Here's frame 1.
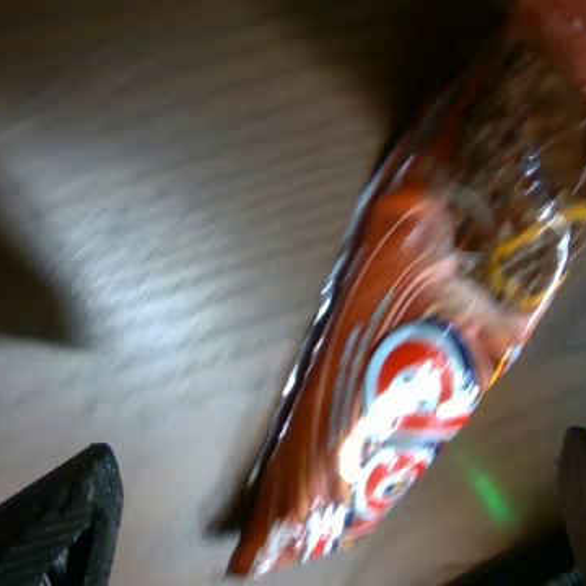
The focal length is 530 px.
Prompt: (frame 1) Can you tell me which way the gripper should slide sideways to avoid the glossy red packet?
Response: Left.

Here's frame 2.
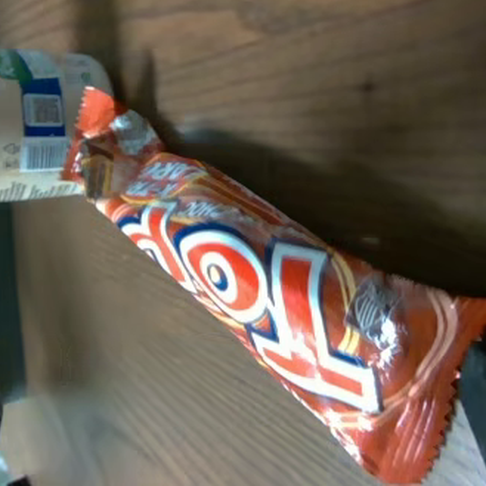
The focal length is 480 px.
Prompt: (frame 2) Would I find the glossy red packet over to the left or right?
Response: Right.

